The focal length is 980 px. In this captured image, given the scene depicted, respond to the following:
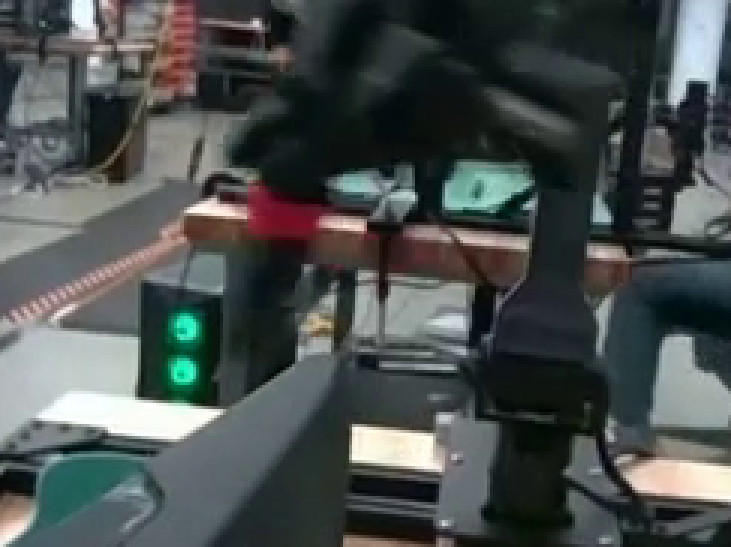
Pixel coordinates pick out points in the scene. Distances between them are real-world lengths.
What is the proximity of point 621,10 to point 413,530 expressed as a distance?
16.29 inches

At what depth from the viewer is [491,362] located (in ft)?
2.098

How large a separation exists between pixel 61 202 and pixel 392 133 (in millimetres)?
5120

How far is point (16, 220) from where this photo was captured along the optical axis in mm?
4848

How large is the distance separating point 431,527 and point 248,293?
49.69 inches

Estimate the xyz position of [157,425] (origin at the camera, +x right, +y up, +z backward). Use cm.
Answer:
(-16.1, -12.0, -80.4)

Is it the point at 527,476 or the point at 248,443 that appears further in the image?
the point at 527,476

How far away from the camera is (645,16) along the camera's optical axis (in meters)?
0.386

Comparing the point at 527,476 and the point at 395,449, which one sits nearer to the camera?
the point at 527,476

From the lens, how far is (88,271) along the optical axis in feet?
13.523

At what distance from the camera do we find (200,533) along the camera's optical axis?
0.069 m

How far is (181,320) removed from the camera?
240.6cm

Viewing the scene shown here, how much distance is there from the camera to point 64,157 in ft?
18.591

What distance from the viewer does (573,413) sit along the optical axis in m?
0.636

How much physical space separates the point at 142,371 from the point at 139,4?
3.384 m

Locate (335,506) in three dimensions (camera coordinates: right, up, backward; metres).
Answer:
(-0.003, -0.023, -0.098)

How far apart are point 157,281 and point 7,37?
11.302 feet

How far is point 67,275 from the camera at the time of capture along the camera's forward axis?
4058 mm

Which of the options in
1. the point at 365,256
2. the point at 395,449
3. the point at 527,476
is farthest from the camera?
the point at 365,256

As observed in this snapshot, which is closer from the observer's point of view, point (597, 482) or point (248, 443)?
point (248, 443)

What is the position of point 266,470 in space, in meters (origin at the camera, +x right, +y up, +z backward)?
(-0.007, -0.015, -0.078)

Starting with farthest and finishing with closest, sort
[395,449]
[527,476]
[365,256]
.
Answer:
[365,256]
[395,449]
[527,476]
